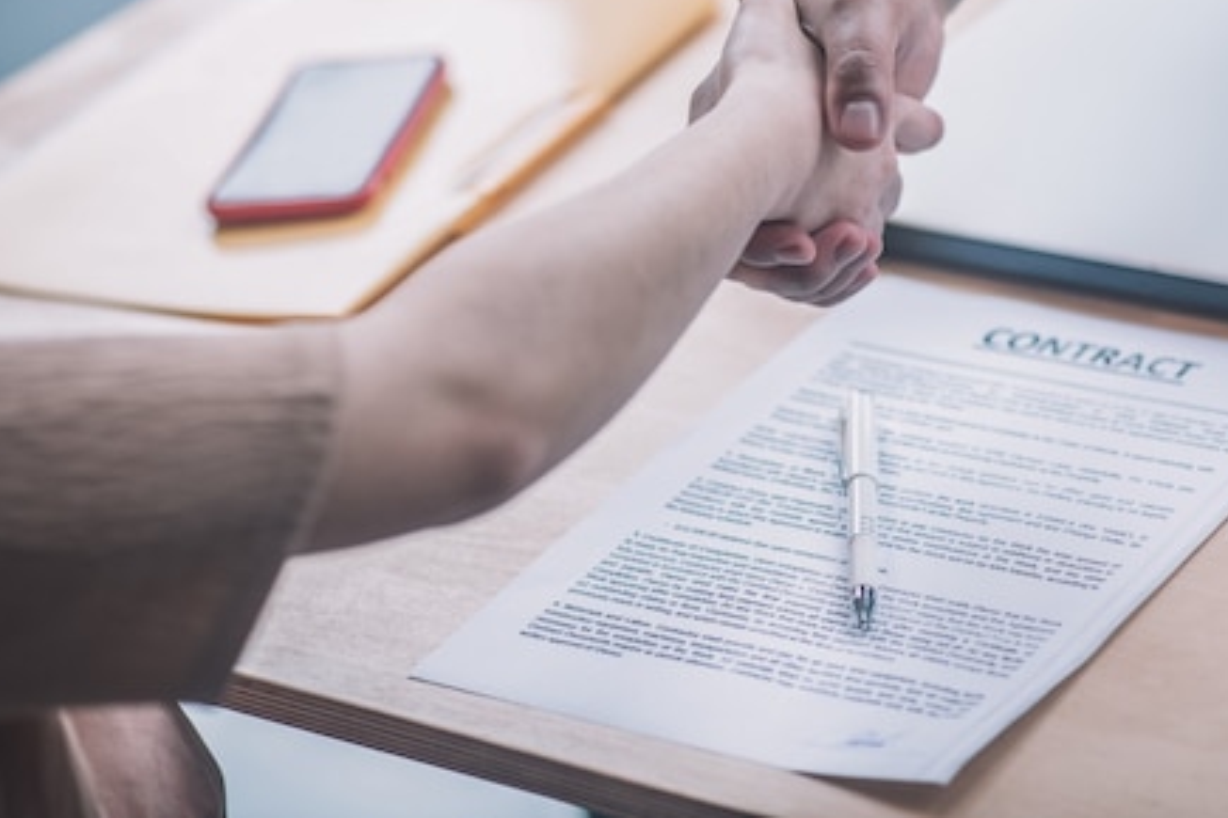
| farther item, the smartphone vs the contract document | the smartphone |
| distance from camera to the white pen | 1.2 m |
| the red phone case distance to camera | 1.5 m |
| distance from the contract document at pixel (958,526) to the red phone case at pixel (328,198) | 0.4 m |
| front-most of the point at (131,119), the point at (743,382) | the point at (743,382) |
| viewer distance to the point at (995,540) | 1.2 m |
